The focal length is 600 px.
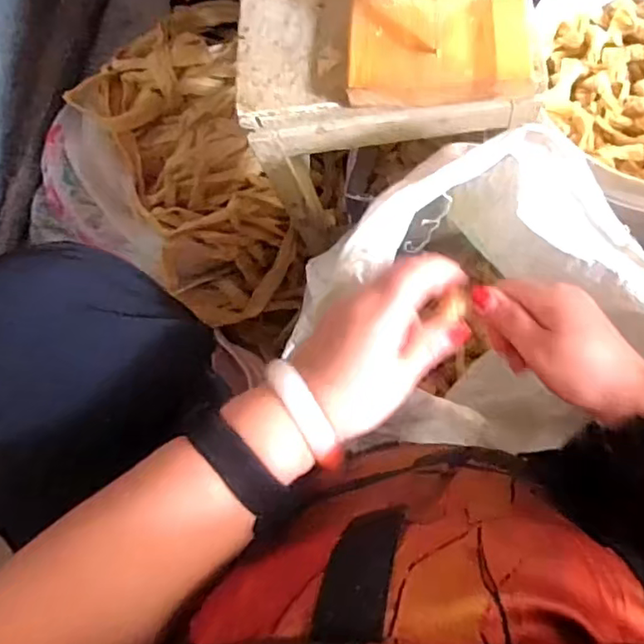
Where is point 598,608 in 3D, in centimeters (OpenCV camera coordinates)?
(12.2, 12.3, 26.1)

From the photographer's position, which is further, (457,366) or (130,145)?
(130,145)

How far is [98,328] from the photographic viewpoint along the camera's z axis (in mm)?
435

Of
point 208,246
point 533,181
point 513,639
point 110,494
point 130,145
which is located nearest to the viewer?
point 513,639

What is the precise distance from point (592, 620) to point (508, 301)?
7.18 inches

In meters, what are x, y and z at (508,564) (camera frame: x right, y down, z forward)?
(0.087, 0.109, 0.277)

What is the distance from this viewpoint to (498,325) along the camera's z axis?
1.228 feet

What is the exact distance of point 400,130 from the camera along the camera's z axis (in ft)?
1.631

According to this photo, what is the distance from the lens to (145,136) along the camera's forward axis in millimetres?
945

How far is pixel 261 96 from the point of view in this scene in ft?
1.551

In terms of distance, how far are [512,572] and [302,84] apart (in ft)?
1.248

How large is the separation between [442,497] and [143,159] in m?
0.744

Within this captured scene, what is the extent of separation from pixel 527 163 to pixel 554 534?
0.250 m

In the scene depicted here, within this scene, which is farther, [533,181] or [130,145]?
[130,145]

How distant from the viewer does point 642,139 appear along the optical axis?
1.790 feet

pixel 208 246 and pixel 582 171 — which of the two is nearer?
pixel 582 171

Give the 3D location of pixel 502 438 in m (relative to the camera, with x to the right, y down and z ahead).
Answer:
(0.175, 0.109, 0.566)

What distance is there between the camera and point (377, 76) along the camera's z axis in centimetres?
43.1

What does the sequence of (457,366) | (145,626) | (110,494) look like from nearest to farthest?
(145,626) → (110,494) → (457,366)

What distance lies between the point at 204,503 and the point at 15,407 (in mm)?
173

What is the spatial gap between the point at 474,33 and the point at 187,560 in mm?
395

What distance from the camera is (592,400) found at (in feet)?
1.107

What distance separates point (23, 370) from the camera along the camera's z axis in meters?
0.423
